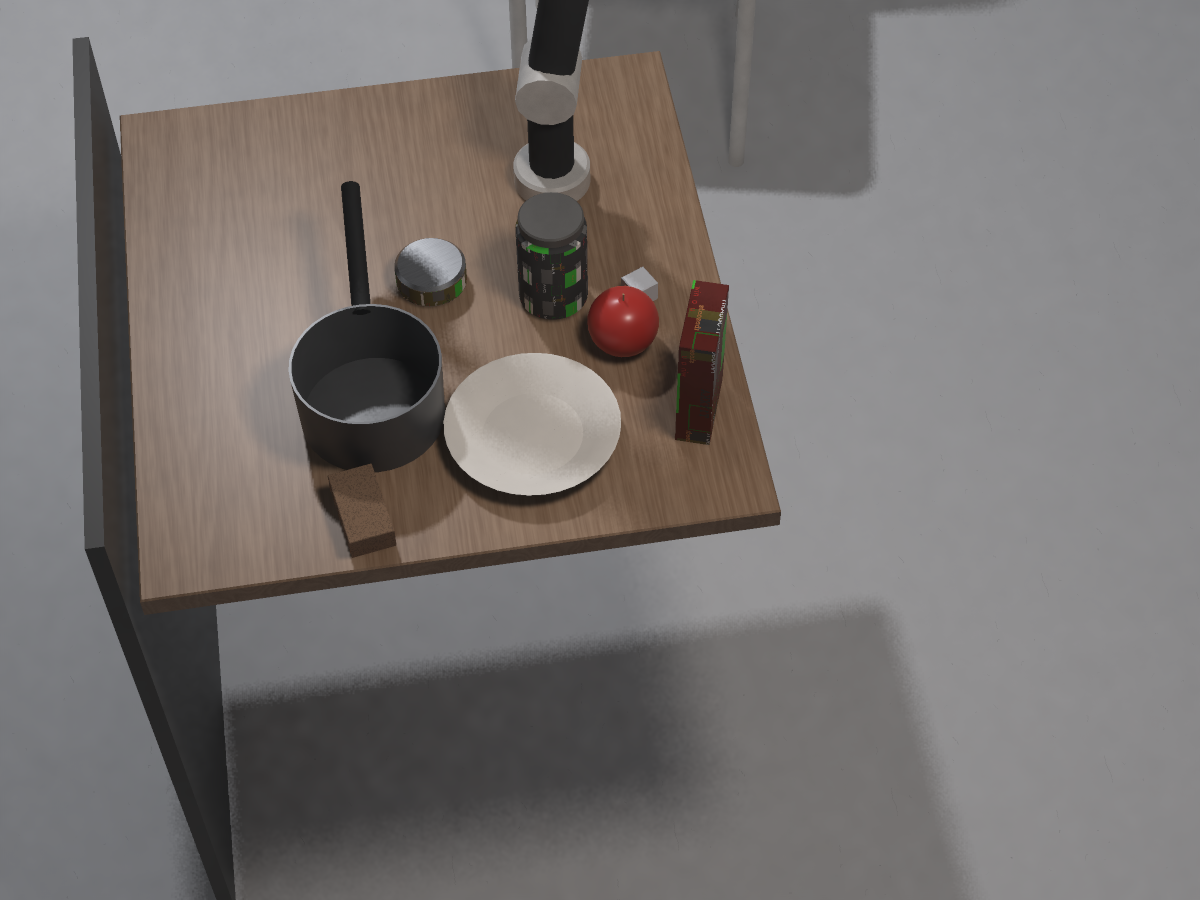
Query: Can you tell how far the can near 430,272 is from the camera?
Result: 8.1ft
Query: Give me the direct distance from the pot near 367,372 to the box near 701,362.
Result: 1.4ft
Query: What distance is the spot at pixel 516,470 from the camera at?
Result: 7.6ft
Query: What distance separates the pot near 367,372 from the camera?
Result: 7.9ft
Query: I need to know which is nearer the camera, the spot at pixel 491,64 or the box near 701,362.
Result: the box near 701,362
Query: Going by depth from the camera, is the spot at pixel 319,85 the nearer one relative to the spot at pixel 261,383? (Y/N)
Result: N
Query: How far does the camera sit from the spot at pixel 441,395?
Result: 7.6ft
